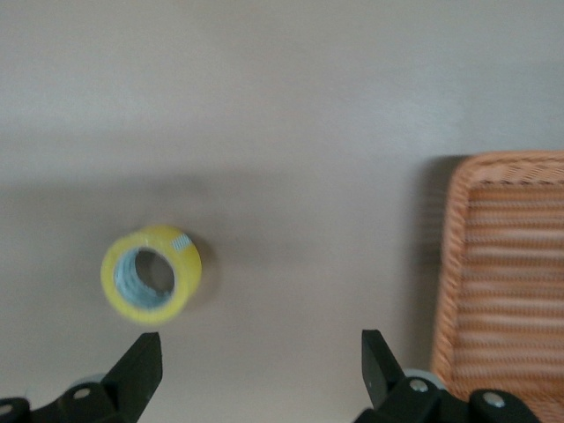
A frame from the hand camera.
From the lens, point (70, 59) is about 40 cm away.
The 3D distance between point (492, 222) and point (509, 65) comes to 17 cm.
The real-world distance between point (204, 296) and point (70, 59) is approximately 33 cm.
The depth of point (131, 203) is 42 cm.
